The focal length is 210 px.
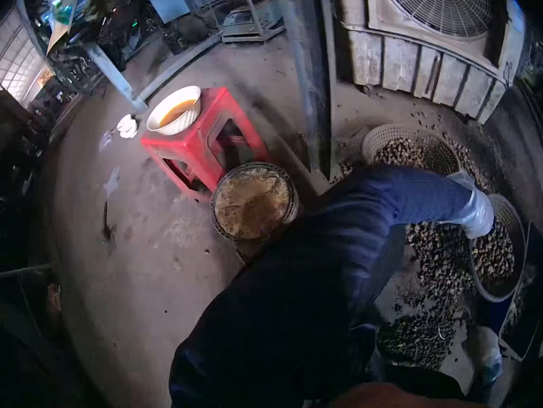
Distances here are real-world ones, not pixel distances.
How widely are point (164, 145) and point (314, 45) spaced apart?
0.54 metres

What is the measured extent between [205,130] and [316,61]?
15.37 inches

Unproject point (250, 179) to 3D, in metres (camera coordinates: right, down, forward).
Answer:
(-0.064, -0.073, 0.629)

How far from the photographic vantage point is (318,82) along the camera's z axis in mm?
519

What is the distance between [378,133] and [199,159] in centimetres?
74.9

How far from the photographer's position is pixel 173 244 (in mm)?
1009

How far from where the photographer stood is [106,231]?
45.65 inches

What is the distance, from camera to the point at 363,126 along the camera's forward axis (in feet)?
3.33

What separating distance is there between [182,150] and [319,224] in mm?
531

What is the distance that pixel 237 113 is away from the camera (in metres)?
0.72

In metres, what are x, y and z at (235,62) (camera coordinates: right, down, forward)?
(-0.329, -1.346, 1.666)

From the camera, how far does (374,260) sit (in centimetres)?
22.6

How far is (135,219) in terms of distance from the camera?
1.14m

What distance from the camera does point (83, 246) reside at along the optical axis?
1110mm

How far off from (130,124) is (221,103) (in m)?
1.46

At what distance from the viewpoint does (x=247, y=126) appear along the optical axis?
807 mm

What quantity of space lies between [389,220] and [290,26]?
0.48m

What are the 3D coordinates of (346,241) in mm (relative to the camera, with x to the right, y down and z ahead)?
(78, 38, 207)
